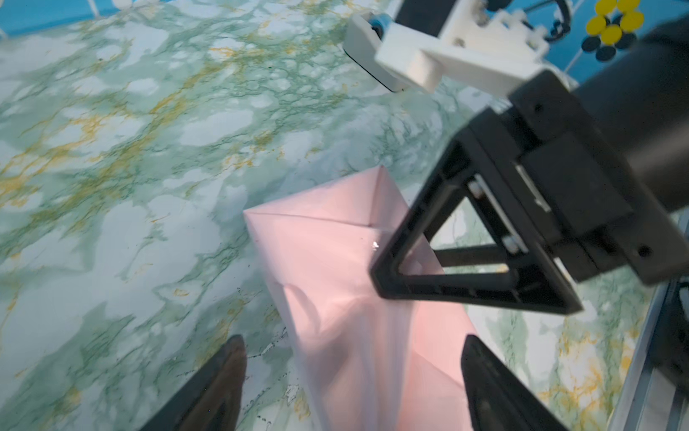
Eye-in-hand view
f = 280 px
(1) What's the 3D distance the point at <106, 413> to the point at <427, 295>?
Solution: Straight line: 238 mm.
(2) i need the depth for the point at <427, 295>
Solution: Approximately 127 mm.
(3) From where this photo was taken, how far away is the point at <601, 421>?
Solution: I'd estimate 253 mm.
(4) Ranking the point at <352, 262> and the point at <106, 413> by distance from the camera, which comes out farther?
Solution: Probably the point at <106, 413>.
